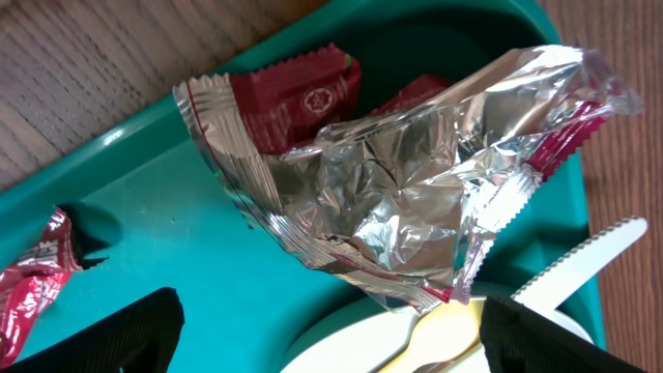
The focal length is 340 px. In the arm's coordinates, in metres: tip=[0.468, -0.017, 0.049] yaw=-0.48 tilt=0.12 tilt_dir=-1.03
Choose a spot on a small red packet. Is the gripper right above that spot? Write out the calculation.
Small red packet: pixel (35, 278)
Where the gripper would land: (326, 282)
Gap right in the image ≈ -0.119 m
Gap up in the image ≈ -0.026 m
Image right, in the arm's axes = (cos(yaw), sin(yaw)) = (cos(-0.48), sin(-0.48)) = (0.887, -0.462)
Image up, in the arm's axes = (-sin(yaw), cos(yaw)) = (0.462, 0.887)
Move = gap right × image right + gap up × image up = -0.119 × (0.887, -0.462) + (-0.026) × (0.462, 0.887) = (-0.118, 0.032) m
Goal = tip + move = (0.468, -0.017) + (-0.118, 0.032) = (0.350, 0.015) m
Length of the move = √((-0.118)² + 0.032²) = 0.122 m
Lined up (within 0.02 m)? 0.122 ≥ 0.02, so no
